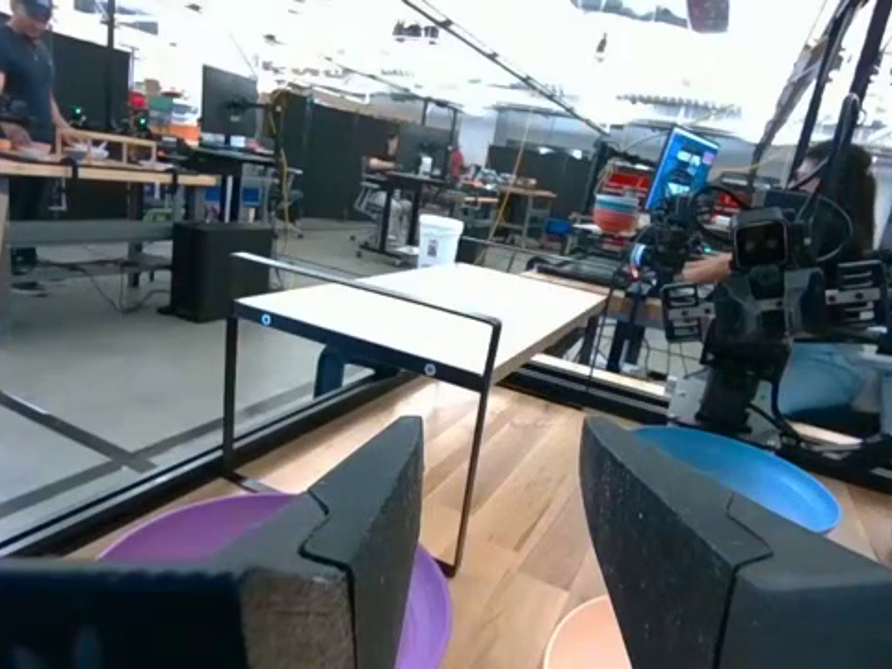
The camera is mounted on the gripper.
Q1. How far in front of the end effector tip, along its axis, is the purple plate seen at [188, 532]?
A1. 214 mm more.

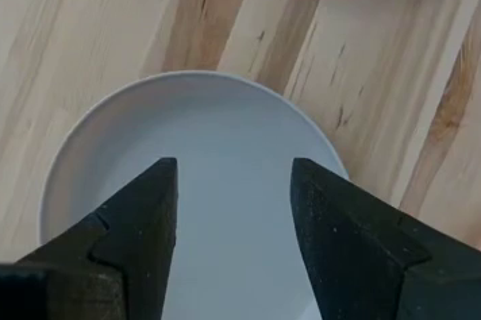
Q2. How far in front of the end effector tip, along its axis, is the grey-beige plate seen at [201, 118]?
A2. 155 mm more.

